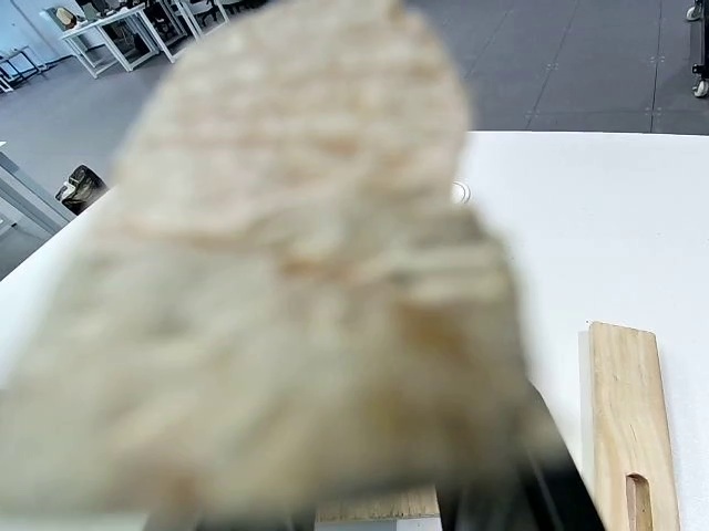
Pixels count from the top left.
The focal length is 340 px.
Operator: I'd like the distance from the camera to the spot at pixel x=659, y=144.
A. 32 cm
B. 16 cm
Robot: A
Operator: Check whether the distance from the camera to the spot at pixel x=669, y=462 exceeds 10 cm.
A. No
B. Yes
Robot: B
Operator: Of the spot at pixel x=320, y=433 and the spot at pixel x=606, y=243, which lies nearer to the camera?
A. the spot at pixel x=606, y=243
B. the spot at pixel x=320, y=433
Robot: B
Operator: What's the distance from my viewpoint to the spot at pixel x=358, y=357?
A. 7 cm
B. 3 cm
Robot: A
